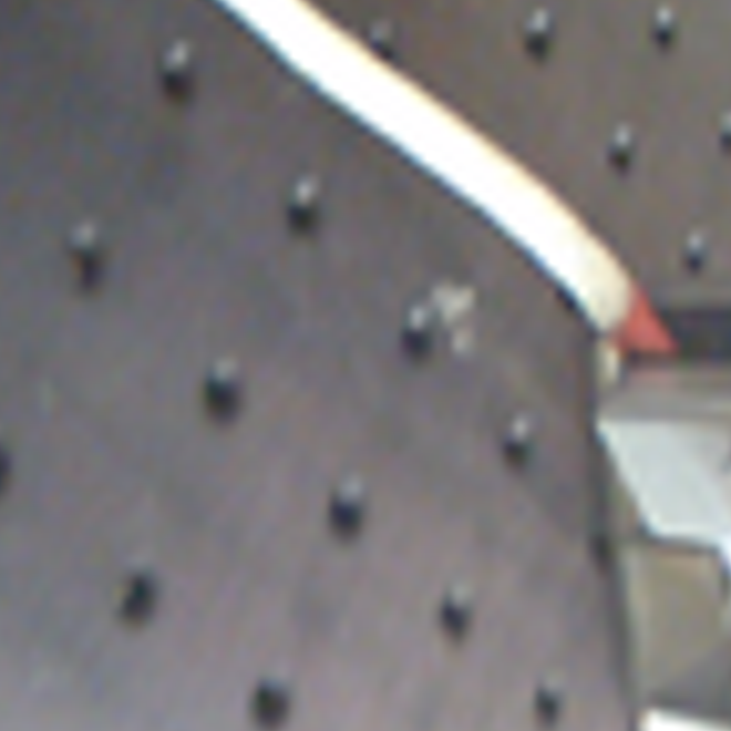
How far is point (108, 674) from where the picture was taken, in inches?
5.8 inches
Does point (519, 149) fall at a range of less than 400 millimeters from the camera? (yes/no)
Yes
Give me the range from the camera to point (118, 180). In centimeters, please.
15.0 centimeters
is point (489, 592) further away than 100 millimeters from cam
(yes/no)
Yes
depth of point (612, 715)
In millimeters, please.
198 millimeters
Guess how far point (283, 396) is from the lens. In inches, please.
6.4 inches
